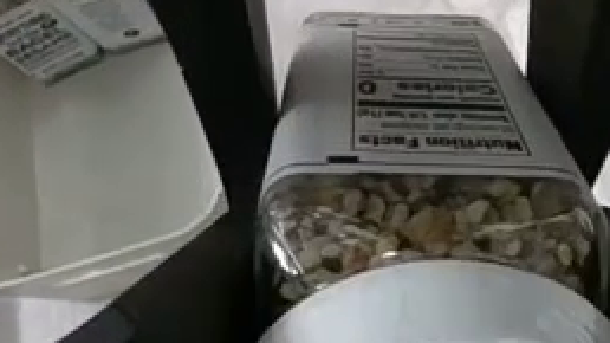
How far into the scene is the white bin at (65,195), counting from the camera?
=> 43 cm
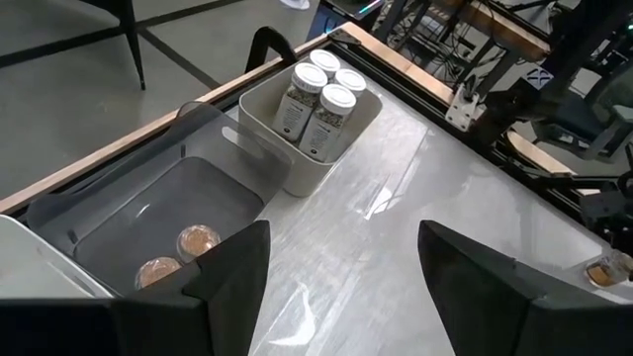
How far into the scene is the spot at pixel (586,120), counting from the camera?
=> 179 cm
